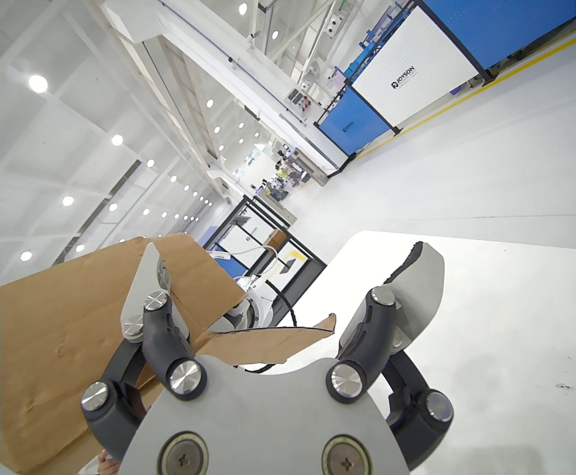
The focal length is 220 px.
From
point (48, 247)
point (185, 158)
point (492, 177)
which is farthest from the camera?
point (185, 158)

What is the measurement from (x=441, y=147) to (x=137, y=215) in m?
5.757

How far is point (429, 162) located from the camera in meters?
1.917

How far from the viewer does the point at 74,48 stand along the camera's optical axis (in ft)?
7.564

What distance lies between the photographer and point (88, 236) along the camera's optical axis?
417.6cm

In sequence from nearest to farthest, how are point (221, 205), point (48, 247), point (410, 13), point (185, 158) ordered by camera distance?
1. point (410, 13)
2. point (48, 247)
3. point (185, 158)
4. point (221, 205)

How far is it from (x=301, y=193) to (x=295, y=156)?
0.917m

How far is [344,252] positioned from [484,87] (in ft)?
8.827

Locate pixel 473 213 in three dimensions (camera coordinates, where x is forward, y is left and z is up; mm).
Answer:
(1166, -1178, 115)

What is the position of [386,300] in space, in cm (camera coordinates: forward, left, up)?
(8.0, -4.3, -2.6)

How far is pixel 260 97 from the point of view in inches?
133.68

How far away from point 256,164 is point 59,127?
12.113ft

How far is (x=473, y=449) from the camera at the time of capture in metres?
0.172

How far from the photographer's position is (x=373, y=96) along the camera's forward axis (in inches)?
112.19

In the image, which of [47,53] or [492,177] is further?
[47,53]

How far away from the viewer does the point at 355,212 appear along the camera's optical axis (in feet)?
8.498

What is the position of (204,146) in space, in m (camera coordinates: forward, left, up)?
(5.586, 1.799, 2.248)

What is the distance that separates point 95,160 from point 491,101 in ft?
16.895

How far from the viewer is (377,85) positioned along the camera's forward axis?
2692mm

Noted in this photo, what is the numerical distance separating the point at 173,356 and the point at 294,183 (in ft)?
17.240

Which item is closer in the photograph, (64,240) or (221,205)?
(64,240)

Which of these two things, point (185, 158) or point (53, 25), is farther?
point (185, 158)

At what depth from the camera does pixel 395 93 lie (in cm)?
262.3
